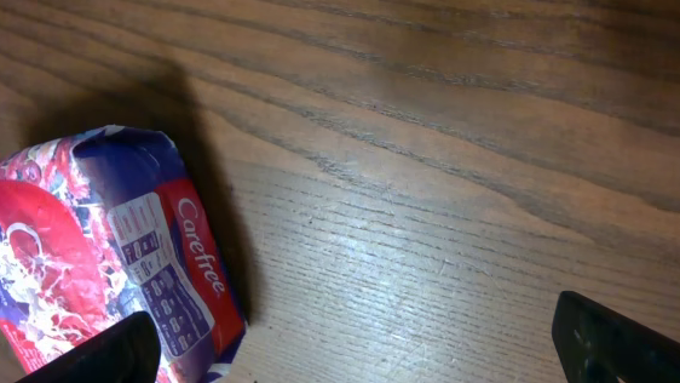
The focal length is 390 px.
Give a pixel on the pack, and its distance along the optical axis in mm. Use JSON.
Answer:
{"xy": [93, 255], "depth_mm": 162}

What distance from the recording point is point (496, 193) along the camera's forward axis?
15.9 centimetres

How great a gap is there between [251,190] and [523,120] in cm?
12.7

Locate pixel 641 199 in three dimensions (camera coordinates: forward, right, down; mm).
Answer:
(143, 112, 3)

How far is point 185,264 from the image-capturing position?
0.629ft

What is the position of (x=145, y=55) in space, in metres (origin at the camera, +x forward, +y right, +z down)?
(0.189, -0.094, -0.066)

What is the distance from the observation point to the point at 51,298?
17.5 centimetres

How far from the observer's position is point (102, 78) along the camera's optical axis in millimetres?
202

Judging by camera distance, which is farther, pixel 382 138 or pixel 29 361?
pixel 29 361

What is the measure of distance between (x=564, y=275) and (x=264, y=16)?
166 mm

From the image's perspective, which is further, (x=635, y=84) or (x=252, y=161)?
(x=252, y=161)

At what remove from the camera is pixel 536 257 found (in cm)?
16.2

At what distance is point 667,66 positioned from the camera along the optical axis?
0.128 meters

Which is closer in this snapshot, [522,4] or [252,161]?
[522,4]

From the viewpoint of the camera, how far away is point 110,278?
164 mm

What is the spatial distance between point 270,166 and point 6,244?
12.2 cm

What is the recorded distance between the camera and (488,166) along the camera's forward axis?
15.7 cm
